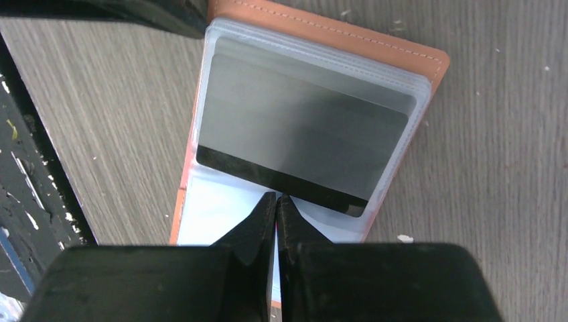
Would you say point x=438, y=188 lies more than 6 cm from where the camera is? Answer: Yes
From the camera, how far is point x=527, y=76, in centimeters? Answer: Looks like 11.9 cm.
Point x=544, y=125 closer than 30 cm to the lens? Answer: Yes
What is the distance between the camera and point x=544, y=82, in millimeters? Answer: That's 119 mm.
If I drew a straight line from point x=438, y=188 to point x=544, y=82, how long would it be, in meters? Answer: Just about 0.060 m.
